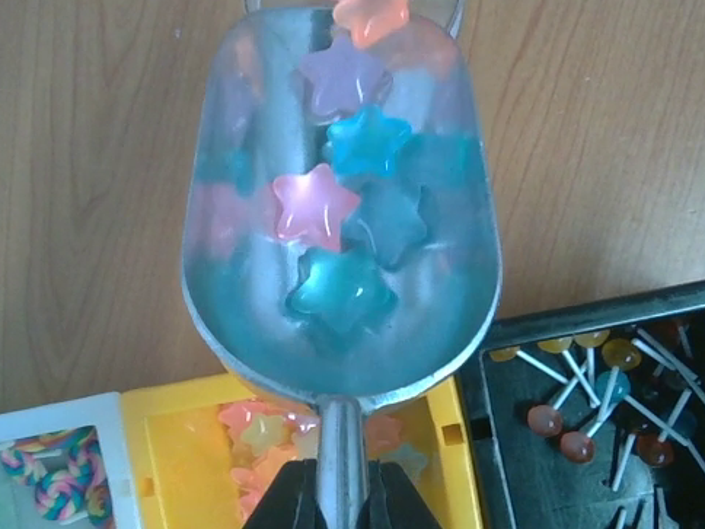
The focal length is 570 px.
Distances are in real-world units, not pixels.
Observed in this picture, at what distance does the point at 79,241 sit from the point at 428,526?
27.1cm

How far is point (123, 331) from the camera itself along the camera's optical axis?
0.286 meters

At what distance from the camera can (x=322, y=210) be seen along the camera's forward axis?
0.384ft

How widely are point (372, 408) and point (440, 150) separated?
0.195 feet

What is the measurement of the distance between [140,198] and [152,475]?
14.3cm

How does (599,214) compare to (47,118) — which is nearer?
(599,214)

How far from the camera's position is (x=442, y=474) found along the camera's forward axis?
0.193m

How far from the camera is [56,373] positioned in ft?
0.947

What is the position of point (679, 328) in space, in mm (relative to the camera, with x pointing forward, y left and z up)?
(252, -144, -28)

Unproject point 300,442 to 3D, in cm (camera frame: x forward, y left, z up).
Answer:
(26.8, 2.5, -8.5)

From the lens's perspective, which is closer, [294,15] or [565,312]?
[294,15]

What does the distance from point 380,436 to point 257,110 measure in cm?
18.3

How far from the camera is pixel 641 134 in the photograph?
0.869 ft

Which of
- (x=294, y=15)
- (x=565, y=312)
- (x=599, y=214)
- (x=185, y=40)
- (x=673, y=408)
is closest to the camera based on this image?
(x=294, y=15)

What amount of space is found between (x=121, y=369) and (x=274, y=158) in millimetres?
207

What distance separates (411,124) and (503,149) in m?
0.155

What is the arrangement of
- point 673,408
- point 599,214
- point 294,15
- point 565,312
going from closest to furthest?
point 294,15 < point 565,312 < point 673,408 < point 599,214

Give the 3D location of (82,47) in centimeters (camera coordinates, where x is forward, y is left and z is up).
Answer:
(29.2, 13.9, 11.1)

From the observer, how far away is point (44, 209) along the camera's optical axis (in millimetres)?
291

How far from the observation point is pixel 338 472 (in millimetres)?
78

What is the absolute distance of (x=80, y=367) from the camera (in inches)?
11.31

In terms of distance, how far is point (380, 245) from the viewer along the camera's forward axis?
0.375ft

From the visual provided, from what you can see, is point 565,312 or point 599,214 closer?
point 565,312
